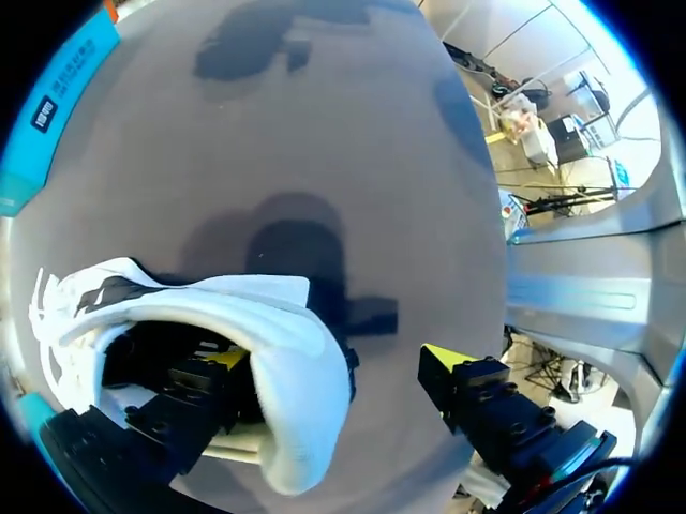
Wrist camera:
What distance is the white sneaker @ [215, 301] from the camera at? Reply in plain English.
That's 0.073 meters.
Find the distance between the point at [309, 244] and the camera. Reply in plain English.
The camera is 0.163 meters from the point at [309, 244].
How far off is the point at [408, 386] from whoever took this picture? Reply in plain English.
Around 0.177 meters.
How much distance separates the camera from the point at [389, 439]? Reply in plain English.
Maybe 0.173 meters.
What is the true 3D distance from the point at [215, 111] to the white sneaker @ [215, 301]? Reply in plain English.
0.179 meters
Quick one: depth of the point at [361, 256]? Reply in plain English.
I'd say 0.171 meters.
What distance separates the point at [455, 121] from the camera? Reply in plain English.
I'd say 0.198 meters.
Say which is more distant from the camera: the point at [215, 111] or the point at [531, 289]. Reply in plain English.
It's the point at [531, 289].
